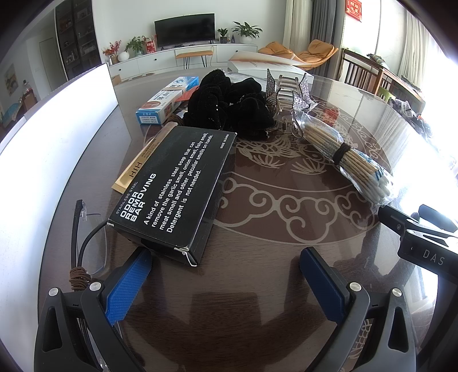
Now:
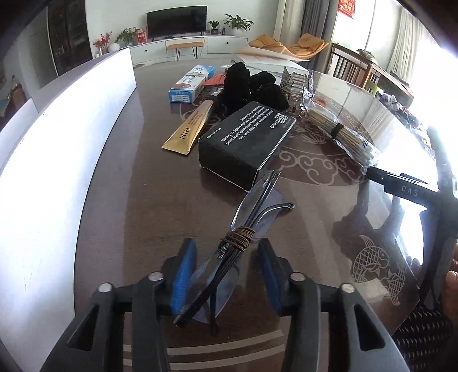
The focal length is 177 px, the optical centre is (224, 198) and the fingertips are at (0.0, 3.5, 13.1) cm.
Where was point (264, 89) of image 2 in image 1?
[242, 101]
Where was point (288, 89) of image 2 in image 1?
[274, 100]
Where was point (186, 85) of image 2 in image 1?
[155, 103]
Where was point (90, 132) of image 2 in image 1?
[50, 167]
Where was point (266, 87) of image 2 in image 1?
[244, 99]
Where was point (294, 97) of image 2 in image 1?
[289, 109]
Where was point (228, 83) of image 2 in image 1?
[194, 99]
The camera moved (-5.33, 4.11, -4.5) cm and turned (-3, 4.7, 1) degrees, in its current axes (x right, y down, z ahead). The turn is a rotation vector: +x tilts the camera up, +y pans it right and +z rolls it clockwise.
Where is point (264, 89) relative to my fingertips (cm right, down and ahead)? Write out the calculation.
Match in image 1: (242, 101)
Lens distortion: too large to triangulate
Estimated depth ~ 20.0 cm
Right of the camera ~ 5.3 cm
Down from the camera ~ -14.7 cm
Offset = (right, down, depth) - fingertips = (5.3, -14.7, 20.0) - (0.0, 3.5, 13.1) = (5.3, -18.2, 6.9) cm
Would the fingertips close on that exact spot? no
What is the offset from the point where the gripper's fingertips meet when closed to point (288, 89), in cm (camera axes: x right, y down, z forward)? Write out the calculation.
Match in image 1: (274, 100)
Lens distortion: too large to triangulate
Estimated depth ~ 20.2 cm
Right of the camera ~ 9.0 cm
Down from the camera ~ -15.3 cm
Offset = (right, down, depth) - fingertips = (9.0, -15.3, 20.2) - (0.0, 3.5, 13.1) = (9.0, -18.8, 7.1) cm
Would the fingertips close on that exact spot? no
